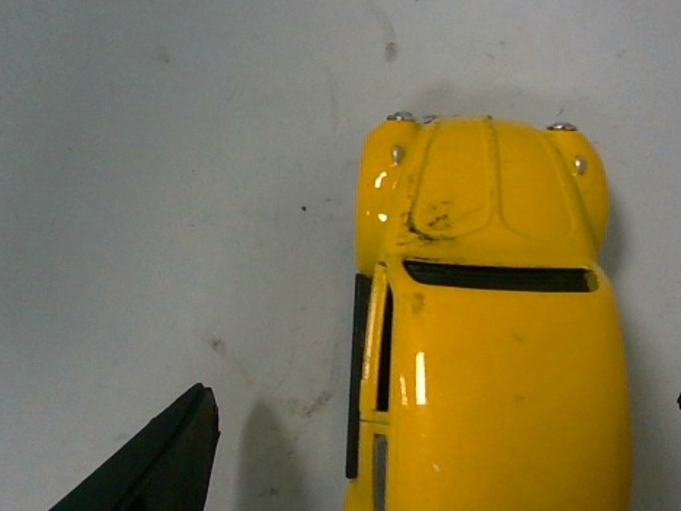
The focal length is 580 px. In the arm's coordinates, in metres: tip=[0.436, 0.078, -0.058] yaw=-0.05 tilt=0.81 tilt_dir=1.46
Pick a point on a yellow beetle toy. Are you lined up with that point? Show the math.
Yellow beetle toy: at (496, 369)
Where the gripper would land if lowered vertically: (424, 388)
Gap right in the image ≈ 0.008 m
Gap up in the image ≈ 0.002 m
Image right, in the arm's axes = (cos(yaw), sin(yaw)) = (cos(-0.05), sin(-0.05)) = (0.999, -0.050)
Image up, in the arm's axes = (-sin(yaw), cos(yaw)) = (0.050, 0.999)
Move = gap right × image right + gap up × image up = 0.008 × (0.999, -0.050) + 0.002 × (0.050, 0.999) = (0.008, 0.002) m
New position = tip + move = (0.436, 0.078) + (0.008, 0.002) = (0.444, 0.080) m
Distance to move = √(0.008² + 0.002²) = 0.008 m
Lined up (within 0.02 m)? 0.008 < 0.02, so yes
